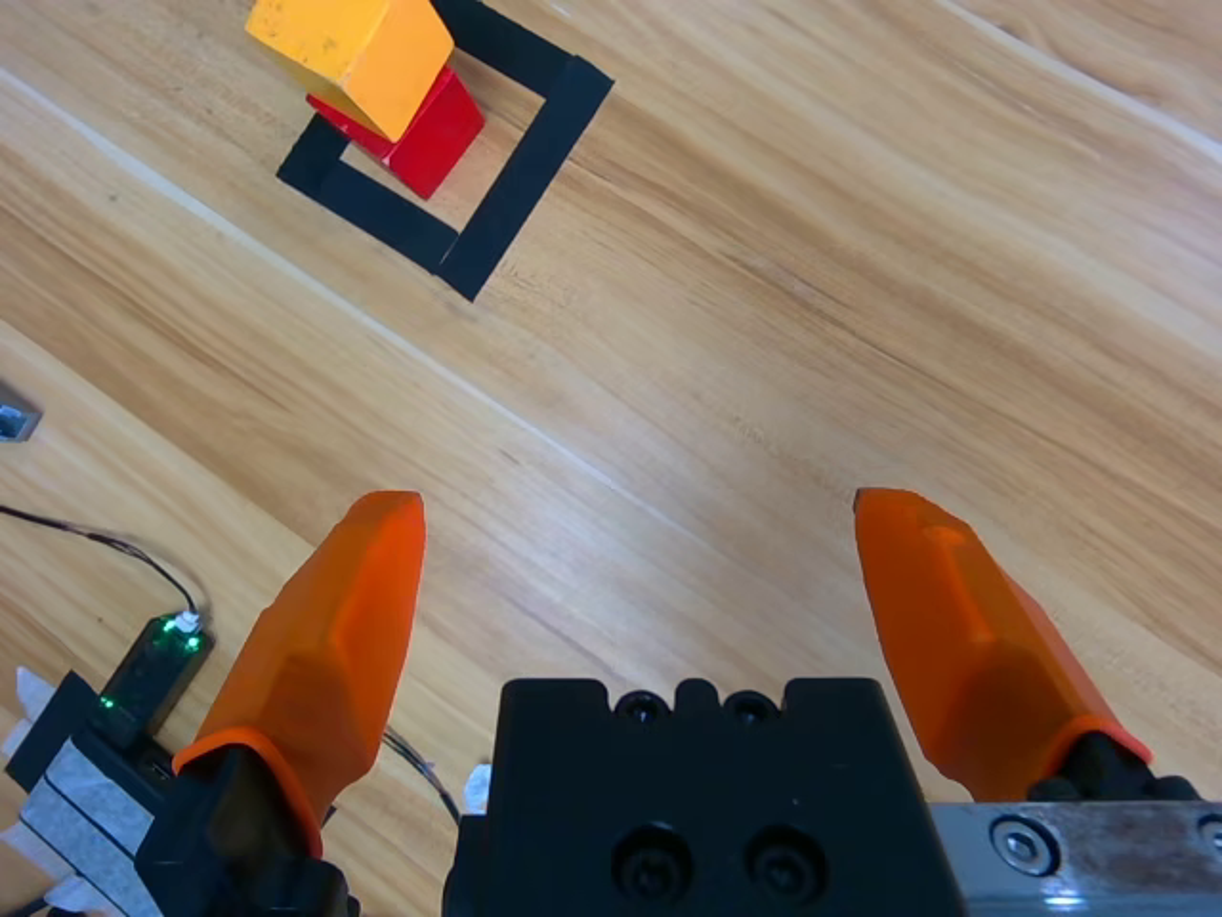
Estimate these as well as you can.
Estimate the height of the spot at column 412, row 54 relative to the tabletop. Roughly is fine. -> 6 centimeters
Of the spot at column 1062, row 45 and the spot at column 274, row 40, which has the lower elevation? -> The spot at column 1062, row 45
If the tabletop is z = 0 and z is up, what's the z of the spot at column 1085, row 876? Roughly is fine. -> 21 centimeters
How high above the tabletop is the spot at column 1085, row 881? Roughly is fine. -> 21 centimeters
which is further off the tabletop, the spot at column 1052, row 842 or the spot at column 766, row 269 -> The spot at column 1052, row 842
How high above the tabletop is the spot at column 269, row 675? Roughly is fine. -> 20 centimeters
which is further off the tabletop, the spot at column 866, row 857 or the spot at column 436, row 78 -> The spot at column 866, row 857
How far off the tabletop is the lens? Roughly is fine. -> 29 centimeters
